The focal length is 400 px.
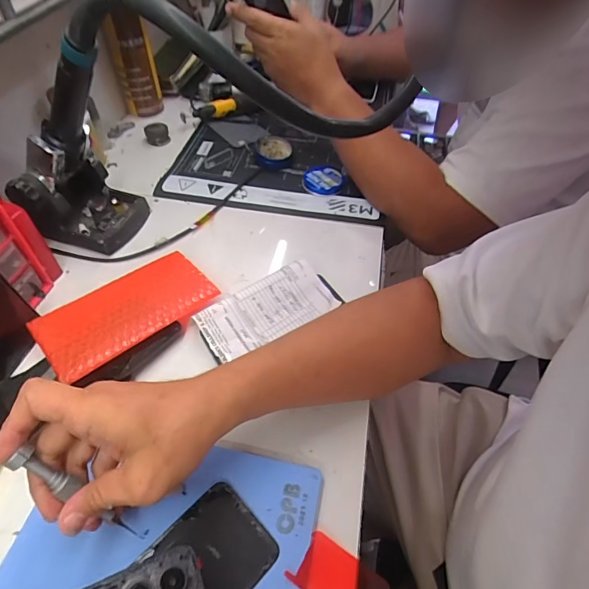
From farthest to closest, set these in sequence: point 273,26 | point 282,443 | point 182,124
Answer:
point 182,124, point 273,26, point 282,443

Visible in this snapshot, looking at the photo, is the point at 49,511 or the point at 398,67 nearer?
the point at 49,511

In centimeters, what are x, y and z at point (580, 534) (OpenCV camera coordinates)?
(18.9, 15.8, 26.5)

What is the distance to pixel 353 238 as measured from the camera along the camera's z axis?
54.4 centimetres

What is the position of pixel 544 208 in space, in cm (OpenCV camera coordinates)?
(32.7, -11.3, 52.5)

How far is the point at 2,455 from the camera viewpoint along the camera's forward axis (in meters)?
0.254

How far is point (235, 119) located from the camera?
2.421ft

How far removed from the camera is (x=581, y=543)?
0.866ft

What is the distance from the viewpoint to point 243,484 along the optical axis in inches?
13.27

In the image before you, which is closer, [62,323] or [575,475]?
[575,475]

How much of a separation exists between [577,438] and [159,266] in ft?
1.395

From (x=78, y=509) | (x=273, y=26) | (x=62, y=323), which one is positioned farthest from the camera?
(x=273, y=26)

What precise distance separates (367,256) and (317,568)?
13.68 inches

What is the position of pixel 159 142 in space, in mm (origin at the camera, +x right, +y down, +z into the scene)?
(-234, -263, 697)

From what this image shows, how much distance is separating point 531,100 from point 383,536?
0.623 meters

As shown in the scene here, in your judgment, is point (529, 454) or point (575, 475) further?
point (529, 454)

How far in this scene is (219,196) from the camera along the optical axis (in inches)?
23.63

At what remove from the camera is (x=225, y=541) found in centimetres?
30.8

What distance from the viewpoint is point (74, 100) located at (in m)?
0.413

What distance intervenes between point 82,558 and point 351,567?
0.671 feet

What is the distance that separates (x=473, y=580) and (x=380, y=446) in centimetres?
19.6

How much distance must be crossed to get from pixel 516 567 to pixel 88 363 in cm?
40.7

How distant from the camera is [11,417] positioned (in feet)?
0.831
